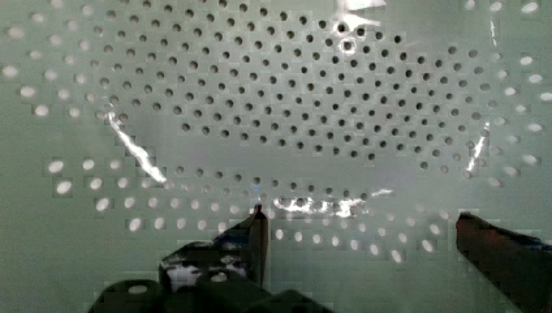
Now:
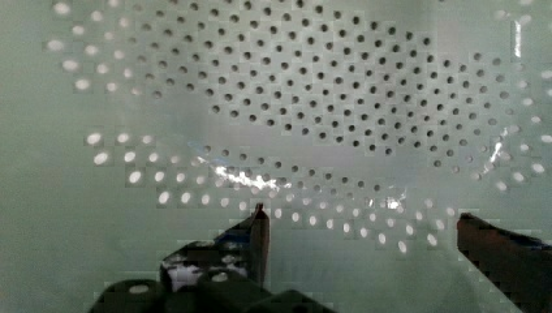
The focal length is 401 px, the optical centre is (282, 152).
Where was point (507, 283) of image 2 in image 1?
on the gripper
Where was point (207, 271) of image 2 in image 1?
on the gripper
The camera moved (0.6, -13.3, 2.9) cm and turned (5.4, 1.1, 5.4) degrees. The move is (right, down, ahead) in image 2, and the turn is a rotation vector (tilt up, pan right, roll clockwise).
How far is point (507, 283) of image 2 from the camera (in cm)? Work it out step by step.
In image 1: it moves with the camera, so can't triangulate
Depth ≈ 13.5 cm
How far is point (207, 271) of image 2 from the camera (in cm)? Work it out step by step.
In image 1: it moves with the camera, so can't triangulate
Depth ≈ 10.6 cm
